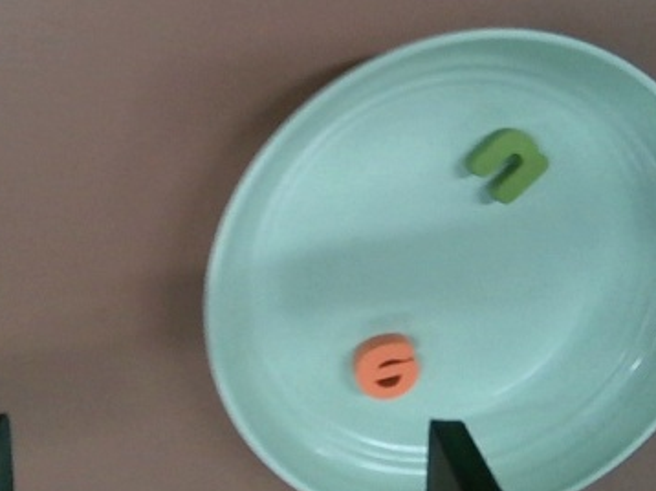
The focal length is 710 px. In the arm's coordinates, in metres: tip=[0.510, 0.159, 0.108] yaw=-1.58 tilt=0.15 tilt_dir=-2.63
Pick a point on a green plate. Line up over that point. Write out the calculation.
Green plate: pixel (557, 310)
Where the gripper would land: (220, 289)
Offset right in the image ≈ 0.138 m
Offset up in the image ≈ -0.026 m
Image right, in the arm's axes = (cos(yaw), sin(yaw)) = (cos(-1.58), sin(-1.58)) = (-0.009, -1.000)
Image up, in the arm's axes = (-sin(yaw), cos(yaw)) = (1.000, -0.009)
Move = offset right * image right + offset up * image up = 0.138 * (-0.009, -1.000) + (-0.026) * (1.000, -0.009) = (-0.027, -0.138) m
Target = tip + move = (0.510, 0.159) + (-0.027, -0.138) = (0.483, 0.021) m
Length of the move = sqrt((-0.027)^2 + (-0.138)^2) = 0.141 m
Already lined up (within 0.02 m)? 0.141 >= 0.02, so no
